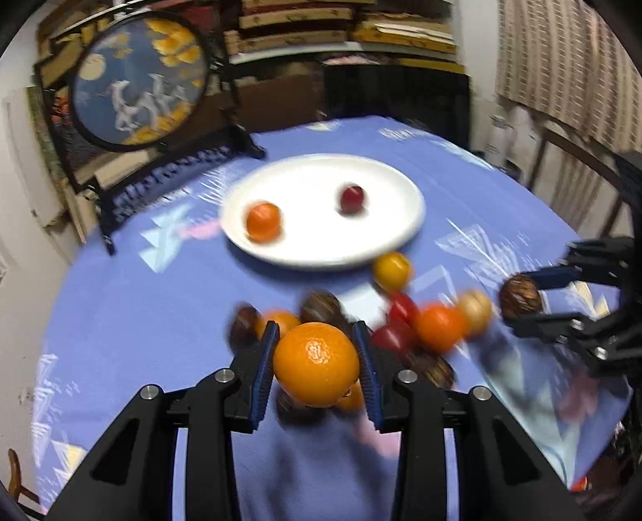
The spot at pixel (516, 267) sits 0.237 m from the camera.
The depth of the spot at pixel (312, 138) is 0.585 m.
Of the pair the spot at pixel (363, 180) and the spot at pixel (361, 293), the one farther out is the spot at pixel (363, 180).
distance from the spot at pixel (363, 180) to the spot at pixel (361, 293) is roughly 0.211 m
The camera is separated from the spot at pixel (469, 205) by 0.330 m.
